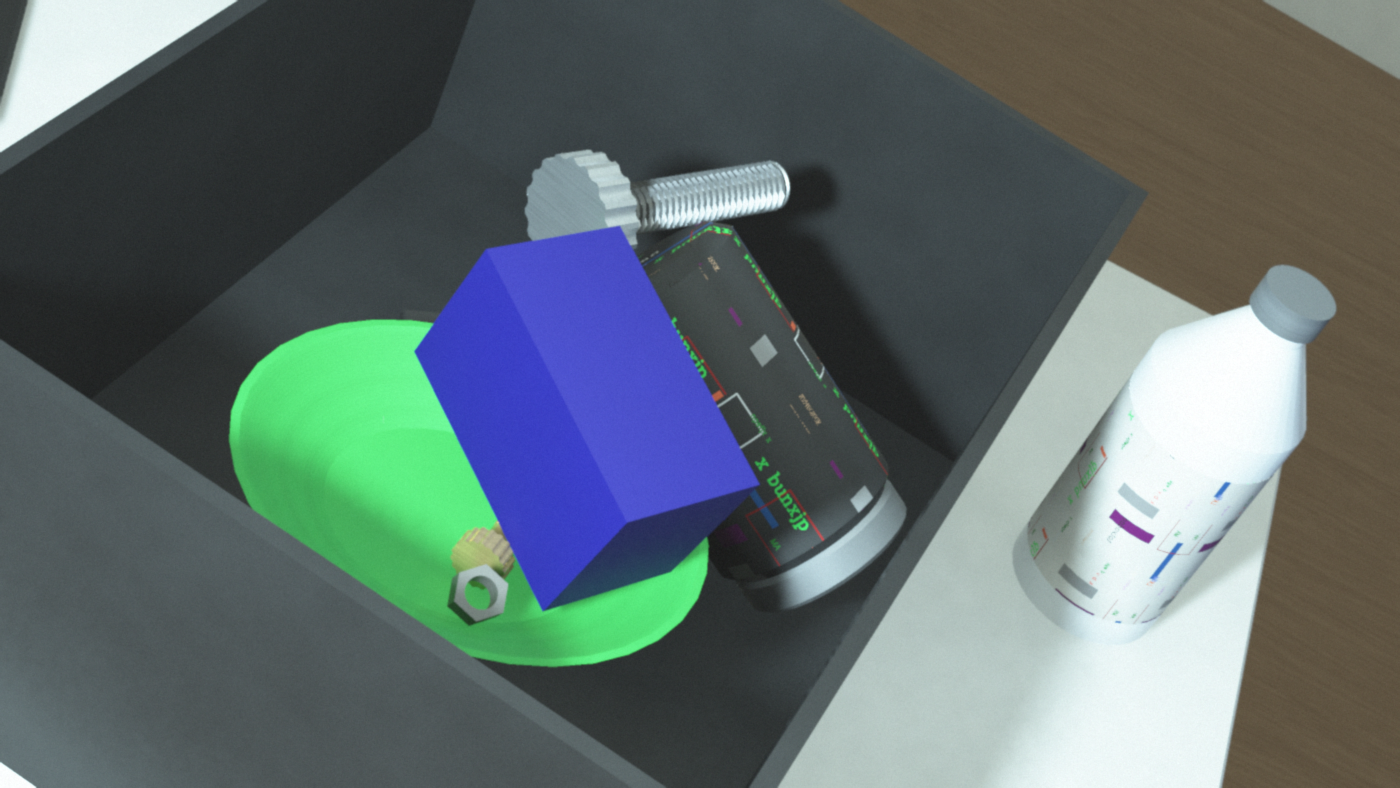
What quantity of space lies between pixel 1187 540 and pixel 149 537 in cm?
45.0

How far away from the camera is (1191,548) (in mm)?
900

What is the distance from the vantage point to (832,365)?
98.6 centimetres

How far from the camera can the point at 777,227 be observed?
0.960 meters

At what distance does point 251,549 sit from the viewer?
60.2cm

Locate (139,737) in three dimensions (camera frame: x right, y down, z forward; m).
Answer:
(-0.173, 0.106, 0.673)

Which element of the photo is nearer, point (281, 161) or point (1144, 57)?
point (281, 161)

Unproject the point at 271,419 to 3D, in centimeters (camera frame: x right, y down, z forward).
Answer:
(-13.9, 0.8, 70.7)

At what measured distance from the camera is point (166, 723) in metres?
0.663

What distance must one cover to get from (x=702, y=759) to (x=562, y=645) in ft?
0.511

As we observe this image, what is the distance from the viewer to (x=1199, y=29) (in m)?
3.120

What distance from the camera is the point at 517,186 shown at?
1.009 metres

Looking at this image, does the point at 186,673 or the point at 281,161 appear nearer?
the point at 186,673

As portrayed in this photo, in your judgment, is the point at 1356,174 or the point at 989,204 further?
the point at 1356,174

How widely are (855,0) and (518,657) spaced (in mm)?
2277

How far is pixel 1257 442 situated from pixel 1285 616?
151.1 centimetres

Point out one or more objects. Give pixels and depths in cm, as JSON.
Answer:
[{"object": "jar", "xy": [777, 427], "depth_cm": 80.2}, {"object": "block", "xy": [582, 415], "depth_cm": 66.0}]

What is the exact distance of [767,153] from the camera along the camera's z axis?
0.942 m
